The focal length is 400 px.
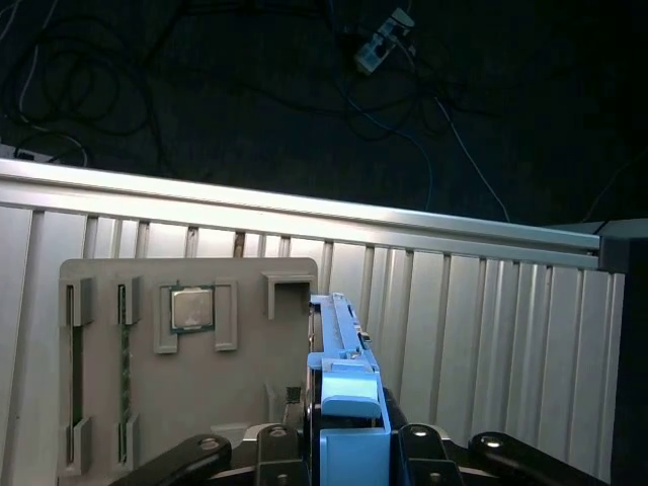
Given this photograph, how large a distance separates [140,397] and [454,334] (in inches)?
11.34

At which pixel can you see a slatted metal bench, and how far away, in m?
[486, 334], 0.400 m

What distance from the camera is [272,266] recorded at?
0.351m

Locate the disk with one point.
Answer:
(338, 340)

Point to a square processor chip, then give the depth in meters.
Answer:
[189,310], 0.324 meters

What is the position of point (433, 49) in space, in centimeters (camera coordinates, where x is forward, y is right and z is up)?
(130.6, 36.1, 65.5)

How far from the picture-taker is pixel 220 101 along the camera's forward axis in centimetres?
115.4

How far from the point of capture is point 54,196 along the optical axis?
31.9 cm

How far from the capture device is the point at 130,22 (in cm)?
110.1

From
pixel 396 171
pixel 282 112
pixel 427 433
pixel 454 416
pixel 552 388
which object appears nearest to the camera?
pixel 427 433

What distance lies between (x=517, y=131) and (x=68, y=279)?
4.762ft

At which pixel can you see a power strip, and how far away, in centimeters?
(383, 42), 125.8 centimeters

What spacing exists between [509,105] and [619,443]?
47.71 inches

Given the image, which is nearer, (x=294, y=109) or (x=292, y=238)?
(x=292, y=238)

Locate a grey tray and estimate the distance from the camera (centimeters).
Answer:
[252,405], 34.1 centimeters

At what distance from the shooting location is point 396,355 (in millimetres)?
380

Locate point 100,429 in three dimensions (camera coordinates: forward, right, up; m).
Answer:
(0.314, -0.177, -0.143)

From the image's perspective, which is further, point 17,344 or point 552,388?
point 552,388

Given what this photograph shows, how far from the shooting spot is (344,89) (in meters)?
1.240

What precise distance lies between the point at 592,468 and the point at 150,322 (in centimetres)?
47.6

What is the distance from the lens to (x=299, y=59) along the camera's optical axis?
120.5 centimetres

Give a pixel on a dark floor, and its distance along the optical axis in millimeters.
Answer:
(201, 123), 1144 millimeters

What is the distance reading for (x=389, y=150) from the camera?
1.277 m
